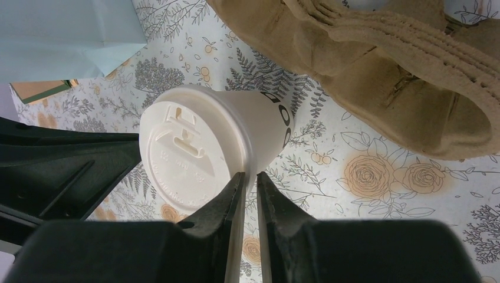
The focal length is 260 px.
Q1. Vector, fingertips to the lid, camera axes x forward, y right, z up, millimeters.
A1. 15, -42, 3

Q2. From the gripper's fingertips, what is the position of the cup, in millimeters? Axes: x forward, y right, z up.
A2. -8, -20, 24

